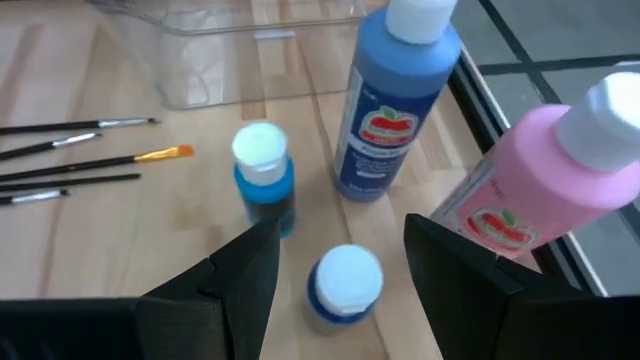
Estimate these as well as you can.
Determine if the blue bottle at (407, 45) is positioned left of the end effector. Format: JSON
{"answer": false}
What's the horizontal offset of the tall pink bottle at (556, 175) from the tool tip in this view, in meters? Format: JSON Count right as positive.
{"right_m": 0.077}
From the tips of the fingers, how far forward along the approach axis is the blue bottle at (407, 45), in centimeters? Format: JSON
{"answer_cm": 6.1}
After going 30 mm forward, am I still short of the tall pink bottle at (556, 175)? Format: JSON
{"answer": false}
